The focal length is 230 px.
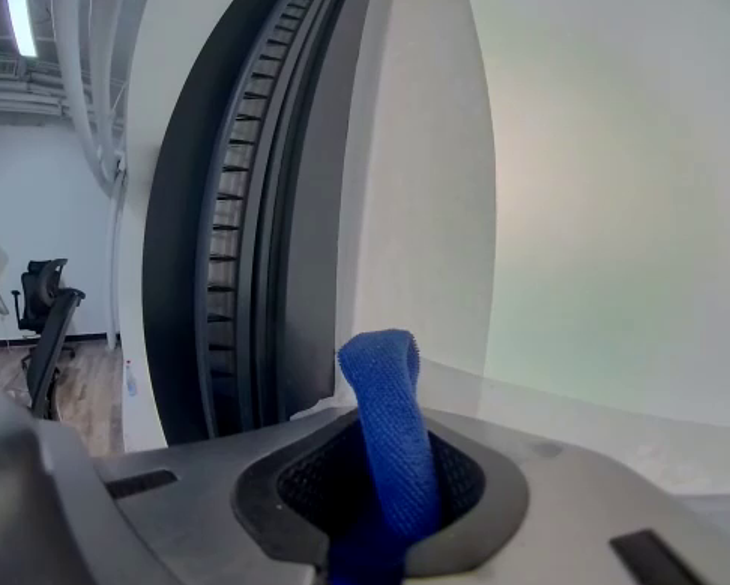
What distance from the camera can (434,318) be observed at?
0.11 metres

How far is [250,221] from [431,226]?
0.09 metres

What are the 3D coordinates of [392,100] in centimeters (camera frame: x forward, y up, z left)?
(12.6, 13.1, -1.6)

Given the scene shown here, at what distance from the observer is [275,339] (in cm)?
11.4

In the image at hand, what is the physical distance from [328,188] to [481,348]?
4.63 inches

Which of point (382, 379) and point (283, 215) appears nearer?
point (382, 379)

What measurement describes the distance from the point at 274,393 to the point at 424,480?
0.294ft

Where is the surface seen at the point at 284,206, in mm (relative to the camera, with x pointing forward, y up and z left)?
(109, 43, 41)

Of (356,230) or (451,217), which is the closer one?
(451,217)

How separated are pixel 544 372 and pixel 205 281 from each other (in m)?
0.16

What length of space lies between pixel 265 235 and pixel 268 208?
0.54 inches

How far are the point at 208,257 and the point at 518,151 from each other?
156 millimetres

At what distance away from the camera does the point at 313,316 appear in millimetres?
125

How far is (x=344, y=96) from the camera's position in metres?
0.12

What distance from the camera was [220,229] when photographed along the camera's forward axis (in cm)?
9.7

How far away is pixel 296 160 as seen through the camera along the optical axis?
0.11 m

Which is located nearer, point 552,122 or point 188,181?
point 552,122

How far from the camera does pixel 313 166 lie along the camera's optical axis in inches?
4.41

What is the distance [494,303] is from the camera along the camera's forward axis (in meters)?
0.10

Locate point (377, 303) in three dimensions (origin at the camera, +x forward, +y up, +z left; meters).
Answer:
(0.135, -0.006, -0.008)

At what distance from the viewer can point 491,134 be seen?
3.61 inches
